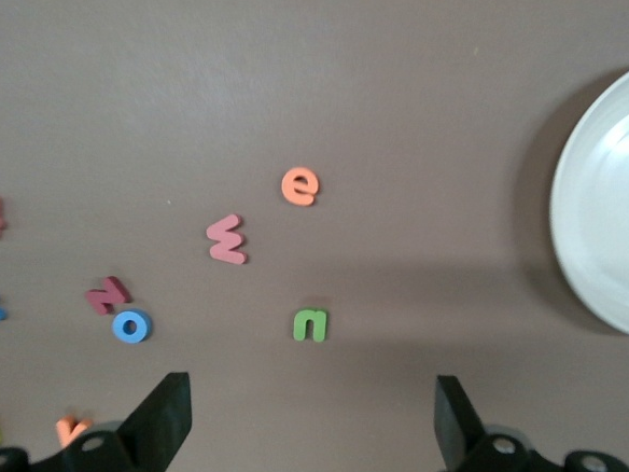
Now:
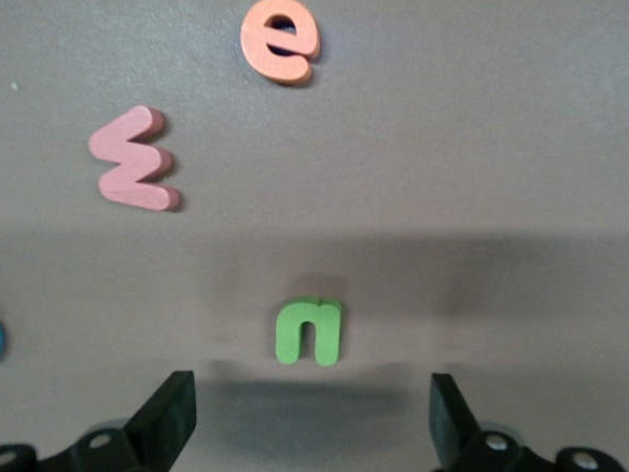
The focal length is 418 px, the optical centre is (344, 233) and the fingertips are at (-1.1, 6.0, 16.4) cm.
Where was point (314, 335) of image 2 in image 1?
[312, 326]
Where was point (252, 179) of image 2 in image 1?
[284, 248]
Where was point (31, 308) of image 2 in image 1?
[167, 311]
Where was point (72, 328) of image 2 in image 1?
[187, 321]
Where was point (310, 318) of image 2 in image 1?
[311, 317]
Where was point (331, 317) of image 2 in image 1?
[321, 317]
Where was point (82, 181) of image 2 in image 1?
[201, 249]
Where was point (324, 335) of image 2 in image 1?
[318, 326]
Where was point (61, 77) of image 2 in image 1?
[193, 198]
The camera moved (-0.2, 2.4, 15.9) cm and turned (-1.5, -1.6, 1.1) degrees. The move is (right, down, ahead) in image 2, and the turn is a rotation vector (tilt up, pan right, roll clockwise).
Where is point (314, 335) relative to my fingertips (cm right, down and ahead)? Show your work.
Match in image 1: (312, 326)
Lens distortion: small
With the camera's turn undone = (312, 326) rotated by (1.5, 1.6, -1.1) degrees = (326, 315)
Disparity in y = 315 - 335 = -20 px
Pixels from centre = 315 - 233 = 82 px
Depth = (focal length * move down - pixels from centre * move ahead) / disparity = (418 * 2.4 - 82 * 15.9) / (-20) = (1003.2 - 1303.8) / (-20) = -300.6 / (-20) = 15.0 cm
Right of the camera = (x - centre x) * depth / focal length = (314 - 344) * 15.0 / 418 = -1.1 cm
Down from the camera = (y - centre y) * depth / focal length = (335 - 233) * 15.0 / 418 = 3.7 cm
Offset = (right, down, depth) - fingertips = (-1.1, 3.7, 15.0) - (-1.1, 6.0, 16.4) = (0.0, -2.3, -1.4) cm
Would the fingertips close on that exact spot? no
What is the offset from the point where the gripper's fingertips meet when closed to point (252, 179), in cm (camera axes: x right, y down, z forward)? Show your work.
Match in image 1: (284, 248)
Lens distortion: small
With the camera's turn undone = (284, 248) rotated by (1.5, 1.6, -1.1) degrees = (296, 238)
Disparity in y = 238 - 179 = 59 px
Pixels from centre = 238 - 233 = 5 px
Depth = (focal length * move down - pixels from centre * move ahead) / disparity = (418 * 2.4 - 5 * 15.9) / 59 = (1003.2 - 79.5) / 59 = 923.7 / 59 = 15.7 cm
Right of the camera = (x - centre x) * depth / focal length = (252 - 344) * 15.7 / 418 = -3.5 cm
Down from the camera = (y - centre y) * depth / focal length = (179 - 233) * 15.7 / 418 = -2.0 cm
Offset = (right, down, depth) - fingertips = (-3.5, -2.0, 15.7) - (-1.1, 6.0, 16.4) = (-2.4, -8.0, -0.7) cm
Would the fingertips close on that exact spot? no
